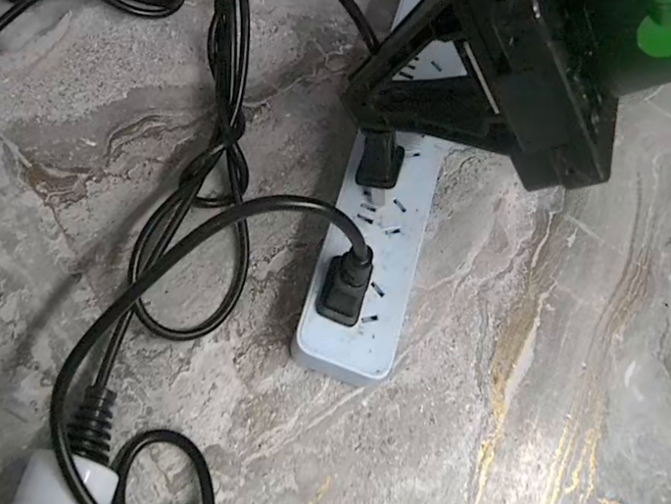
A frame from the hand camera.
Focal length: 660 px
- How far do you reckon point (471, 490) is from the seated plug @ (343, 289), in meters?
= 0.103
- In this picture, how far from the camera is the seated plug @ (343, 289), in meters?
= 0.288
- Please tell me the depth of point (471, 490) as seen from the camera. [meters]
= 0.302
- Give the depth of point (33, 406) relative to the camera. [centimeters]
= 27.7
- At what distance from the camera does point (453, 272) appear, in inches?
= 13.3
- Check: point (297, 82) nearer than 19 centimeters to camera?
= no
